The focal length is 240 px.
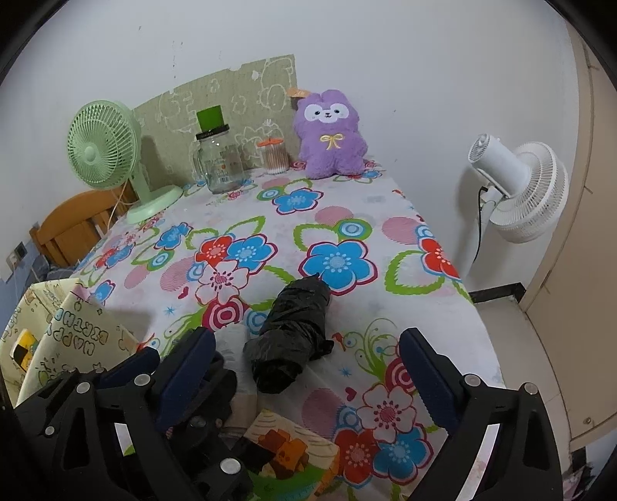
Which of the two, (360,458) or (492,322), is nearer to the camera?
(360,458)

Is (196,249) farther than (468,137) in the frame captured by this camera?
No

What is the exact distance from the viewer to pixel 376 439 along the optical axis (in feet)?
0.38

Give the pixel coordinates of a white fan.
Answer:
(520,185)

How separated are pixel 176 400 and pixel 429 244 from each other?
0.28 m

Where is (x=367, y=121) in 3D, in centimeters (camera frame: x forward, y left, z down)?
(48.9, -14.7, -34.7)

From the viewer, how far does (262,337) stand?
0.15 m

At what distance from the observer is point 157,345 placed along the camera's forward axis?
19.3 centimetres

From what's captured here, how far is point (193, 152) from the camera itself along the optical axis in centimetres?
53.5

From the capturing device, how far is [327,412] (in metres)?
0.14

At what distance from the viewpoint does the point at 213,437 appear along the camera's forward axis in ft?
0.24

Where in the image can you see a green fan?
[104, 154]

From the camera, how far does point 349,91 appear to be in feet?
1.45

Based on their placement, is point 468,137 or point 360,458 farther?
point 468,137

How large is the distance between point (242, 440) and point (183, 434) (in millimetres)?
52

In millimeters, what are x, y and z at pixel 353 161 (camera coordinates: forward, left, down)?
(418, -90, -196)

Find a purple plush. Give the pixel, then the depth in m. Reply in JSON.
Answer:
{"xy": [329, 135], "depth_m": 0.403}

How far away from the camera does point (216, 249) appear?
30.3cm

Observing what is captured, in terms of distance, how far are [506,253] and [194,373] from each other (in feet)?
3.70

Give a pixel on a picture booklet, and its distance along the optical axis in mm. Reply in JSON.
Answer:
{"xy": [293, 454], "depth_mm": 99}

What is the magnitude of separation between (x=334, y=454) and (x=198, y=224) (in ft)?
1.25
